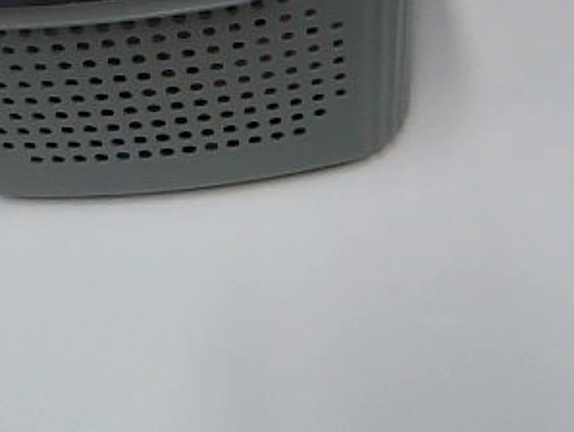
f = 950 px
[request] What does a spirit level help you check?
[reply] Whether a surface is level or plumb
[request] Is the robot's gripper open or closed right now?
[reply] Can't tell, no gripper is visible.
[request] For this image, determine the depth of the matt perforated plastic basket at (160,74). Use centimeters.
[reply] 38.9 cm
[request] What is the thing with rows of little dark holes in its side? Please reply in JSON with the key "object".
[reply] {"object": "grey perforated basket"}
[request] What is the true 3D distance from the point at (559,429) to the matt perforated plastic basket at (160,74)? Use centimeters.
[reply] 21.1 cm
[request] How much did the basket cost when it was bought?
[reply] I can't tell its price from the photo.
